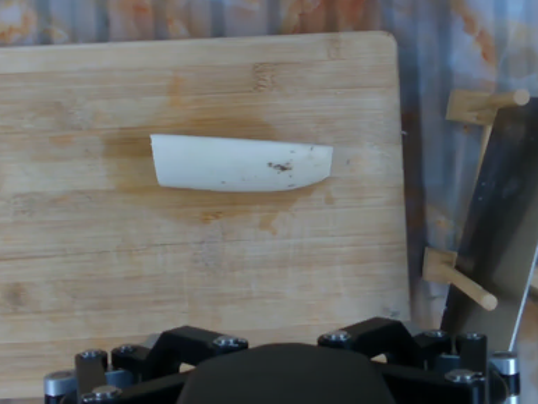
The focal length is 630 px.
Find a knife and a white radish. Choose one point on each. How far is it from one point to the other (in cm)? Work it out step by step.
Knife: pixel (510, 204), depth ≈ 38.7 cm
White radish: pixel (219, 165), depth ≈ 39.6 cm
Offset across the image ≈ 18.2 cm
Depth offset = 39.6 − 38.7 = 0.9 cm
Distance = √(offset across the image² + depth offset²) = √(18.2² + 0.9²) = 18.2 cm
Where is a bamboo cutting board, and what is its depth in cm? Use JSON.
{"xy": [77, 258], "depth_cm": 42.6}
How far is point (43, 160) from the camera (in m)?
0.425
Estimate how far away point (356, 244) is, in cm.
43.2
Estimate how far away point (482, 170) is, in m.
0.429
